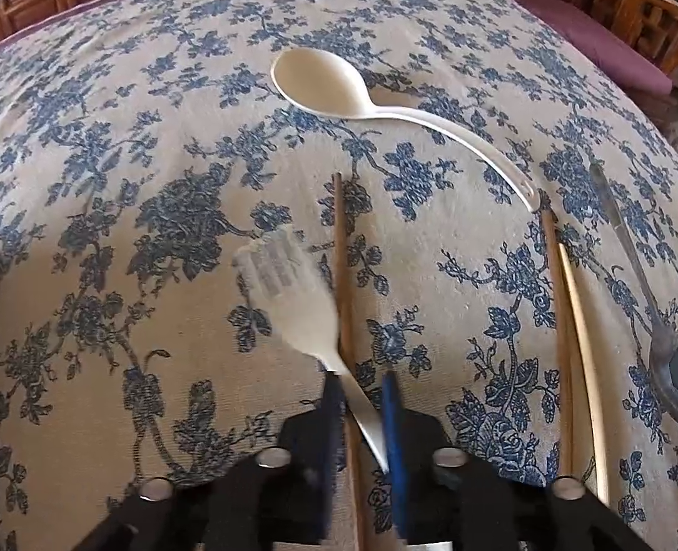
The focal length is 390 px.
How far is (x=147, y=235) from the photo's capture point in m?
0.165

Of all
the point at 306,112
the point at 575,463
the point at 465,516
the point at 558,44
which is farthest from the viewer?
the point at 558,44

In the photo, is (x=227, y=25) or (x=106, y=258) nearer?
(x=106, y=258)

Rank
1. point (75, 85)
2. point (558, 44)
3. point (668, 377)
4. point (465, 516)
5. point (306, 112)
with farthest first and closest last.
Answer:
point (558, 44) > point (75, 85) > point (306, 112) > point (668, 377) > point (465, 516)

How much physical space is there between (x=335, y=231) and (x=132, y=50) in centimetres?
28.4

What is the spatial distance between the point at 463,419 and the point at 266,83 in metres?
0.231

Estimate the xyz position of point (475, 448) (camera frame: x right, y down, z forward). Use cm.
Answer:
(5.0, 6.4, 12.5)

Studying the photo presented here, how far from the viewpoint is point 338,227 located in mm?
172

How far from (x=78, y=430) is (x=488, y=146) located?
229 millimetres

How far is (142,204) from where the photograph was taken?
0.175 metres

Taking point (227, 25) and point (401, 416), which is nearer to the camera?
point (401, 416)

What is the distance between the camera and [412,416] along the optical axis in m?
0.094

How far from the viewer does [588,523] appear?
0.049 metres

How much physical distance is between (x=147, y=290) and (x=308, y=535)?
124mm

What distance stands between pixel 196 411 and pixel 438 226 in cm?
13.3

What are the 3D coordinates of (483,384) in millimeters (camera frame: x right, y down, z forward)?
(56, 43, 138)

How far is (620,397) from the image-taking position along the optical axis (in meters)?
0.136

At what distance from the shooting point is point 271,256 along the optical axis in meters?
0.163

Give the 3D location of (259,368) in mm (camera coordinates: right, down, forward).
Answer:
(-29, 34, 137)

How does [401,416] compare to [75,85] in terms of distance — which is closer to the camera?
[401,416]

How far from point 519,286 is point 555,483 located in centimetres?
11.5

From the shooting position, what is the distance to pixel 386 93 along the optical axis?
0.236 metres

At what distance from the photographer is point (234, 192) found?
0.182 m
